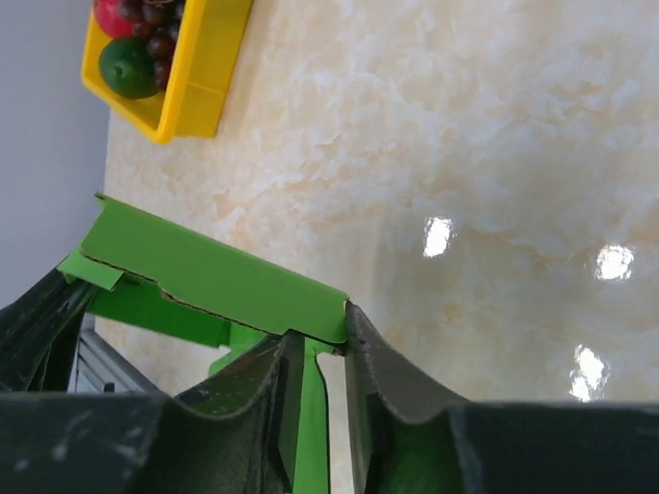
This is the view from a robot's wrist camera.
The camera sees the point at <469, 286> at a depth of 0.254 m.
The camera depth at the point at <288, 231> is 0.365 m.
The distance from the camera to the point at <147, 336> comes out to 0.548 m.
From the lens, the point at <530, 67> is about 0.232 m away.
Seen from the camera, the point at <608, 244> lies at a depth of 0.205 m.
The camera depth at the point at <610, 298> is 0.204 m.
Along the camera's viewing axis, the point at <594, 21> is 0.211 m out.
